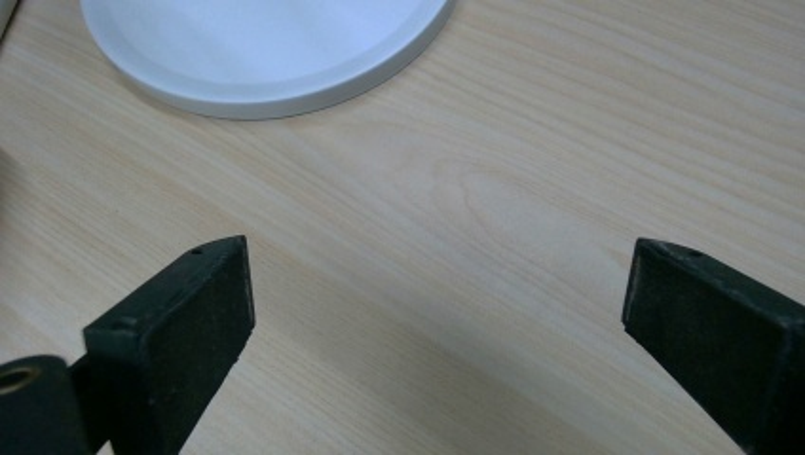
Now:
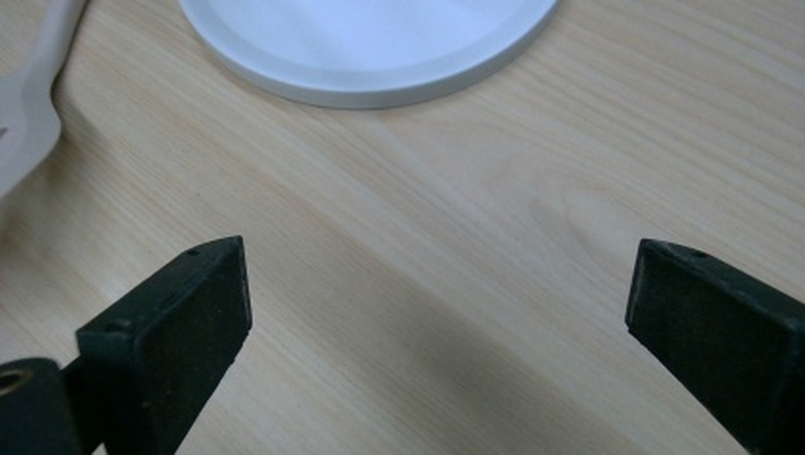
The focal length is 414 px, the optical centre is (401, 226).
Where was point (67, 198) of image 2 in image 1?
out of view
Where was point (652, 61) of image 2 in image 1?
[537, 53]
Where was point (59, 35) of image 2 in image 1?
out of view
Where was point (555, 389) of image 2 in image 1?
[460, 360]
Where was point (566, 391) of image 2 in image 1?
[471, 361]
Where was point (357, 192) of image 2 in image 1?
[269, 195]
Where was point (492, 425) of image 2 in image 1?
[403, 400]
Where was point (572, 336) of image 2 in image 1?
[474, 309]
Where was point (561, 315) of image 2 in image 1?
[463, 291]
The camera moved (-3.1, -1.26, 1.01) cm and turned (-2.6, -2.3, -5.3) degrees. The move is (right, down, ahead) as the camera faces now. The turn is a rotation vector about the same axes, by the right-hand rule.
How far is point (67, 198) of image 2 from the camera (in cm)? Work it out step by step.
Same point in image 1: out of view, so can't triangulate
Depth ≈ 18.0 cm
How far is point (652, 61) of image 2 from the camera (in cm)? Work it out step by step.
Same point in image 1: (537, 53)
Lens distortion: small
Corrected for the turn = (537, 53) rotated by (2.6, 2.3, 5.3) degrees = (576, 42)
Shift in x = 576 - 652 = -76 px
Pixels from centre = 576 - 401 = 175 px
Depth = (focal length * move right - pixels from centre * move ahead) / shift = (414 * (-3.1) - 175 * 1.01) / (-76) = (-1283.4 - 176.75) / (-76) = -1460.15 / (-76) = 19.2 cm
